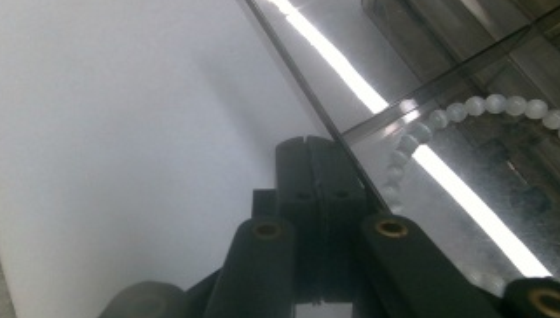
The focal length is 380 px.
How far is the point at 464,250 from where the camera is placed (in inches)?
6.77

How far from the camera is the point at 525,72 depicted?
18.2 cm

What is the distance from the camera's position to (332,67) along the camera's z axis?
0.206 meters

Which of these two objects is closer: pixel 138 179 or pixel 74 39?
pixel 138 179

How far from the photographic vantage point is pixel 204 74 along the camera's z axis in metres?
0.216

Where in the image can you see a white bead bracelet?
(515, 103)

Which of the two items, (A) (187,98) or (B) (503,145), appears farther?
(A) (187,98)

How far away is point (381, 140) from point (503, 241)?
0.070m

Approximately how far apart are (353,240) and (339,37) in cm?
15.6

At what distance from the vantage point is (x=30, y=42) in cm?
23.9

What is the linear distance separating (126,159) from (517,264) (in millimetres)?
199

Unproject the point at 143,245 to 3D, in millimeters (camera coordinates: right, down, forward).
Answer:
(-71, 45, 198)

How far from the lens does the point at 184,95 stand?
0.215 meters

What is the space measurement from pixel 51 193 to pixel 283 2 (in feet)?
0.567

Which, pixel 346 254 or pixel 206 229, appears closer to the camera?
pixel 346 254

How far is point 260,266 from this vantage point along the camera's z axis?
0.063 meters

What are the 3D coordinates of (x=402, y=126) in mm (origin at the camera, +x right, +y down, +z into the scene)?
(62, -16, 192)

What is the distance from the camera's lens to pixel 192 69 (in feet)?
0.715
